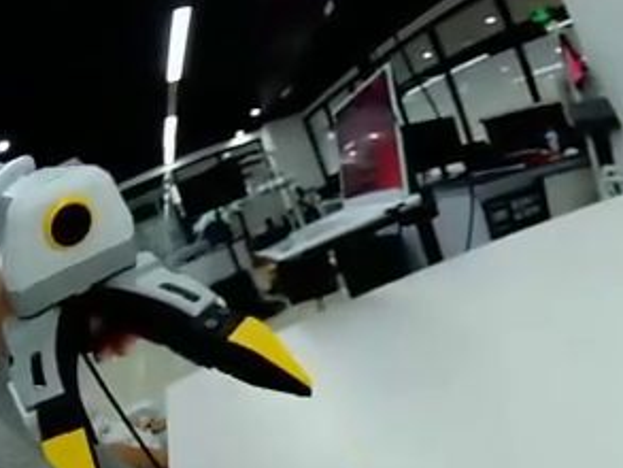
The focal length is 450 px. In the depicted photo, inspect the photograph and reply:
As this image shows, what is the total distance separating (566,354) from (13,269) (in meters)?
0.385

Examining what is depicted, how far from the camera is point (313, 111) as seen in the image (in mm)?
5496

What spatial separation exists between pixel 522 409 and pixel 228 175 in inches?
150.45

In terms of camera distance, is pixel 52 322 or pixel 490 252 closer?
pixel 52 322

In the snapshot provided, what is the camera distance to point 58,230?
20.0cm

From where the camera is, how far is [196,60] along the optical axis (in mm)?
3830

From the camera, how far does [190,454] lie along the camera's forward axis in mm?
365

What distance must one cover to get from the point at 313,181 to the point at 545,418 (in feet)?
17.579

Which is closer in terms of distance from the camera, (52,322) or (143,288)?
(52,322)

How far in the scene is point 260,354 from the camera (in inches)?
8.05

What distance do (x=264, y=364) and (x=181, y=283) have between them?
0.231ft

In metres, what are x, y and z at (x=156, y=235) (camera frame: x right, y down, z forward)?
(-1.700, -0.055, 4.786)

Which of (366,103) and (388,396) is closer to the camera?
(388,396)

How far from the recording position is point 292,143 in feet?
18.325

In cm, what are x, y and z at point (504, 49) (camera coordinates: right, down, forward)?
(163.8, -176.9, 357.2)

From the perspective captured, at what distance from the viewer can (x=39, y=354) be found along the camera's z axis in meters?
0.185

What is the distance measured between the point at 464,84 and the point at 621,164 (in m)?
2.374

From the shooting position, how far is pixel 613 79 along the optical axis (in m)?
1.957

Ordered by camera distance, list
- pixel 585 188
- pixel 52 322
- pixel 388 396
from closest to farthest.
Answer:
1. pixel 52 322
2. pixel 388 396
3. pixel 585 188

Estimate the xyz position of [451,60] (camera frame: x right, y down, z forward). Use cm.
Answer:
(134.2, -184.3, 421.2)

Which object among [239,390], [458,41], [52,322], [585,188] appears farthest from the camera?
[458,41]

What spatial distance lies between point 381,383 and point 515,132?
2963 millimetres

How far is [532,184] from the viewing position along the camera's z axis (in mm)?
2144
